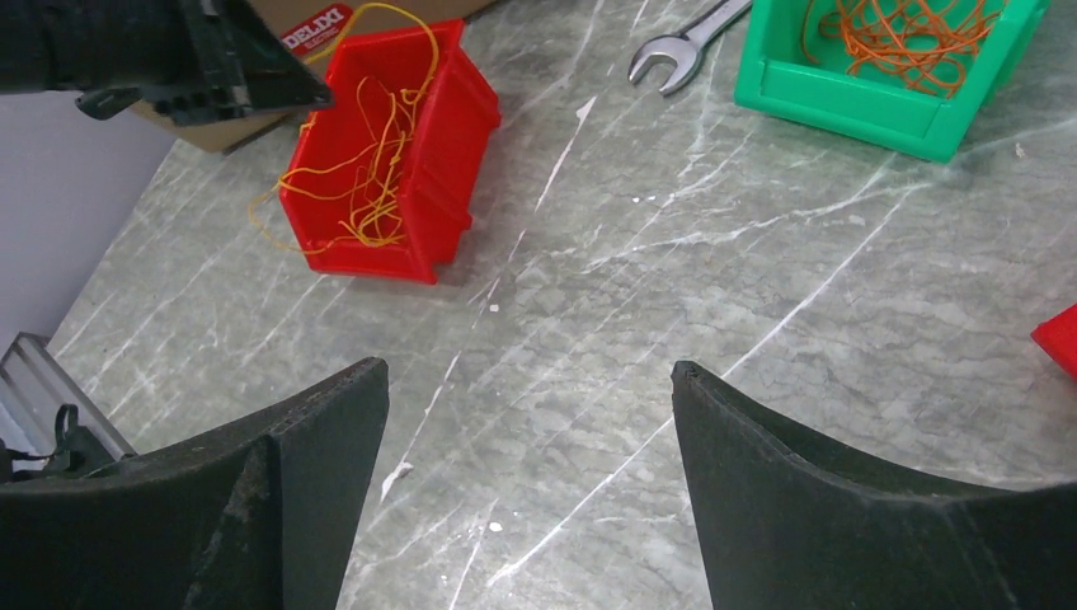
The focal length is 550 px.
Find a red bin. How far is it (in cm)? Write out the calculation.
Position in the image: (379, 64)
Endpoints: (310, 123), (478, 171)
Size in pixels = sqrt((478 - 310)^2 + (171 - 123)^2) = 175 px
Actual size ≈ 13.0 cm
Depth = focal length * actual size / size in pixels = 550 * 13.0 / 175 = 40.9 cm
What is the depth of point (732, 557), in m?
0.10
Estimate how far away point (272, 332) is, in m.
0.47
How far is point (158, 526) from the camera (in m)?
0.06
